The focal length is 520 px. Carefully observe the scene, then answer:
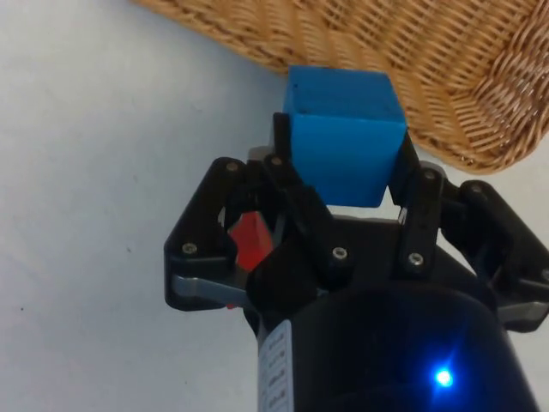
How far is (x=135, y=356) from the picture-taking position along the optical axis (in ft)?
1.645

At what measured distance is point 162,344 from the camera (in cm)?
49.6

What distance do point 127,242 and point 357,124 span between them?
0.279 metres

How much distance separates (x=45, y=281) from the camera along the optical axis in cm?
43.8

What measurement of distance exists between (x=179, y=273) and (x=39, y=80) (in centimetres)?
25.3

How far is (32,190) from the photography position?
0.387m

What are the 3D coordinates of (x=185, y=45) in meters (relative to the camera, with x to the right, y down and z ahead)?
(-0.058, -0.110, 0.339)

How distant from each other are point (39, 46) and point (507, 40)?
300 millimetres

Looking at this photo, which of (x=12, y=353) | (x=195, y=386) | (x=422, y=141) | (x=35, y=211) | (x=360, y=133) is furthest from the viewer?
(x=195, y=386)

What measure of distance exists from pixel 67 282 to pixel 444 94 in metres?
0.332

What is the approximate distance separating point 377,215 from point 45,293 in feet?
0.953

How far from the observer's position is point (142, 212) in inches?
16.11

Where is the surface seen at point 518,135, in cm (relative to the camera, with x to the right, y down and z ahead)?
(15.5, -5.1, 33.6)

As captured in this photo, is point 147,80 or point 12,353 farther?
point 12,353

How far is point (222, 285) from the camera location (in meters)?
0.150

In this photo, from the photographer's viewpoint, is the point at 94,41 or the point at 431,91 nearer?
the point at 94,41

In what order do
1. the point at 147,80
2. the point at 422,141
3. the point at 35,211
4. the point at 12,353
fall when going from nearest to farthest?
the point at 422,141
the point at 147,80
the point at 35,211
the point at 12,353

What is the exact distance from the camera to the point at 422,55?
34.5 cm

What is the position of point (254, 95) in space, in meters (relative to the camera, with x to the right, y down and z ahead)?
(-0.015, -0.083, 0.364)

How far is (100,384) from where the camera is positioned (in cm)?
51.8

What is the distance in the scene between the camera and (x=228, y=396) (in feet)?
1.812

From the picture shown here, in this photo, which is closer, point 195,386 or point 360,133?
point 360,133

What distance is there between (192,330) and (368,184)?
0.323 metres
